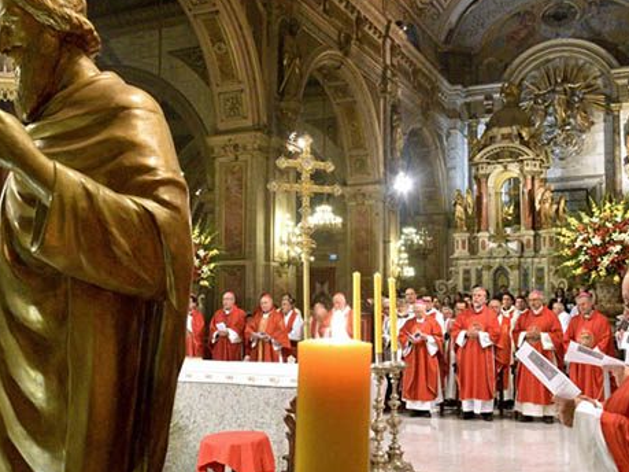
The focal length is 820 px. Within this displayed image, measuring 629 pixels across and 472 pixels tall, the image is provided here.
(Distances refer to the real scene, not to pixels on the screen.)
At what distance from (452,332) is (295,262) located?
3.98 m

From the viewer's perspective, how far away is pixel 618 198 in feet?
83.8

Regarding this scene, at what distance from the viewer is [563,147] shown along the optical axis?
26943 millimetres

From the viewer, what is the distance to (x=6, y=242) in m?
1.71

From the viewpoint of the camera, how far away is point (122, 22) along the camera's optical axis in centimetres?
1736

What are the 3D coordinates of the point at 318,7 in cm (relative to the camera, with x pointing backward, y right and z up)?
(-1706, 7, 472)

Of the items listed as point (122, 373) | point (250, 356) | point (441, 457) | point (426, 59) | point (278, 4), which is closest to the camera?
point (122, 373)

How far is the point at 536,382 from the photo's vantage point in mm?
11261

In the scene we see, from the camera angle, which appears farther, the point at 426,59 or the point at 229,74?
the point at 426,59

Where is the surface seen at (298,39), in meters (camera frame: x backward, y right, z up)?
(-16.12, -0.33, 3.85)

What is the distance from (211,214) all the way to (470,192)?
857cm

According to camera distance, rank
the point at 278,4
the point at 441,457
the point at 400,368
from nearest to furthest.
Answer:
the point at 400,368, the point at 441,457, the point at 278,4

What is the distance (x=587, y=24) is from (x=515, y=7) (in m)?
2.26

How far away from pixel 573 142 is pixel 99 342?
26.8 meters

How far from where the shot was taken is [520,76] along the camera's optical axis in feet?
89.0

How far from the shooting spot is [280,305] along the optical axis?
46.4 feet

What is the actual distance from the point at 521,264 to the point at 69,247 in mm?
23561

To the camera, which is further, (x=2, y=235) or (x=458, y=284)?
(x=458, y=284)

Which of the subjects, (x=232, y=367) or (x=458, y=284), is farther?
(x=458, y=284)

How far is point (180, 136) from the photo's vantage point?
67.5ft

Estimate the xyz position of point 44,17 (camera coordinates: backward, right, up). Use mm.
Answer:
(-1777, -598, 485)

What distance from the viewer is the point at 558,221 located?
2416 cm

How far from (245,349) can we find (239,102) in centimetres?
446
